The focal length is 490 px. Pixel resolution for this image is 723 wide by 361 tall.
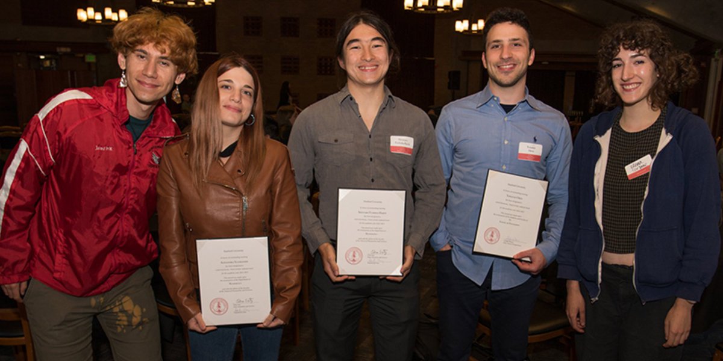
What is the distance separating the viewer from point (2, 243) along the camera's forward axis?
1.73 metres

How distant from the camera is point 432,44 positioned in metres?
16.2

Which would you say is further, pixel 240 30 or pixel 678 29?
pixel 240 30

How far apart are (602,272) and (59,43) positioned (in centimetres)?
1503

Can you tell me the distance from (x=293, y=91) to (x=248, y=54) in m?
1.77

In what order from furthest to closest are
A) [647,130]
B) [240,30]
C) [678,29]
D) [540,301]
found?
1. [240,30]
2. [678,29]
3. [540,301]
4. [647,130]

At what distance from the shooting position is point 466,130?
2047 mm

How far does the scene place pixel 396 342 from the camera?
1.96 metres

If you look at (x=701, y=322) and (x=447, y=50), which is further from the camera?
(x=447, y=50)

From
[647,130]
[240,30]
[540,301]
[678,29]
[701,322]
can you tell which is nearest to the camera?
[647,130]

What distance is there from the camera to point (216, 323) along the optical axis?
5.72 ft

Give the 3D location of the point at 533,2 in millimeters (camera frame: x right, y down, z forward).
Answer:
(5494, -5705, 15656)

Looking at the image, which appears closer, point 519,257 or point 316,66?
point 519,257

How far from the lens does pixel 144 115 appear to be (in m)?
1.88

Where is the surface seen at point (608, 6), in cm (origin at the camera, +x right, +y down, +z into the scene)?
(604, -427, 1201)

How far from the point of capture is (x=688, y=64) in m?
1.76

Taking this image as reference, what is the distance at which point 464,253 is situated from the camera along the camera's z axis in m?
2.04

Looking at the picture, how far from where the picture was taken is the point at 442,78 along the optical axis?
16.3m

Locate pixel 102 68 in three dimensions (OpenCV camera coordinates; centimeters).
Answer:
(-746, -322, 1412)

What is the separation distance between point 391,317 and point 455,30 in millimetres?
14313

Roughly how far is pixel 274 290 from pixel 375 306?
41 cm

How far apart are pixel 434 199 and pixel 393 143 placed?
0.29 meters

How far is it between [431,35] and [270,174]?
604 inches
